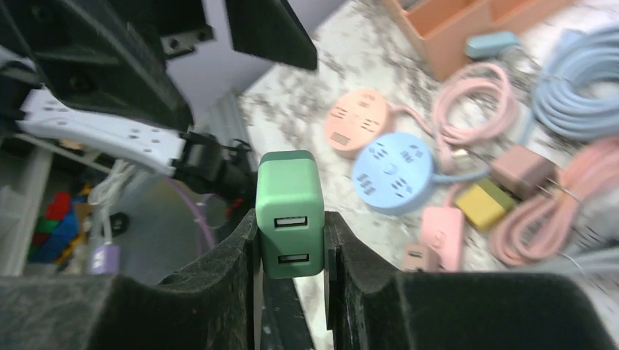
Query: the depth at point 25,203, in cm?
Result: 190.9 cm
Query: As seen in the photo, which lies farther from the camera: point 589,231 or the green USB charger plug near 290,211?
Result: Point 589,231
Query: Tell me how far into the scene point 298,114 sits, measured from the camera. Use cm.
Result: 60.3 cm
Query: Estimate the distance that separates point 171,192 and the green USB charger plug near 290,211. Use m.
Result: 0.699 m
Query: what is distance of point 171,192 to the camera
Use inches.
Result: 29.0 in
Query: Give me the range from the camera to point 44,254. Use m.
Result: 1.940 m
